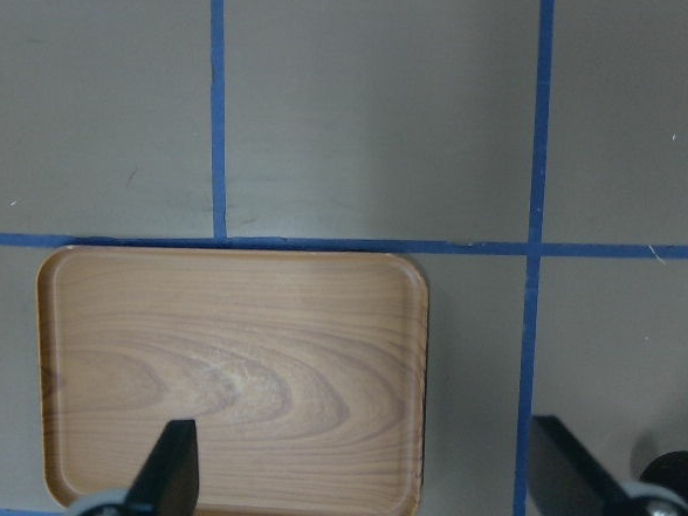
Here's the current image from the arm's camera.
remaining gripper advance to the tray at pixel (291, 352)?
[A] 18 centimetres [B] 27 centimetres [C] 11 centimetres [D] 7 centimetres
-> B
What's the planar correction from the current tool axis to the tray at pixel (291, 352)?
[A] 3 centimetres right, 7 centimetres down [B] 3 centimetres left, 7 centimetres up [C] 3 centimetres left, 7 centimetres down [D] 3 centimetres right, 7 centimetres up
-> C
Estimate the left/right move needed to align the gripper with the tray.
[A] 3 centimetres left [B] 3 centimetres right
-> A
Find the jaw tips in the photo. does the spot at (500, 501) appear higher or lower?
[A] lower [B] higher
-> A
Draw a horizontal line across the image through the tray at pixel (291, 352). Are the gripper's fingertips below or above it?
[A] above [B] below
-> B
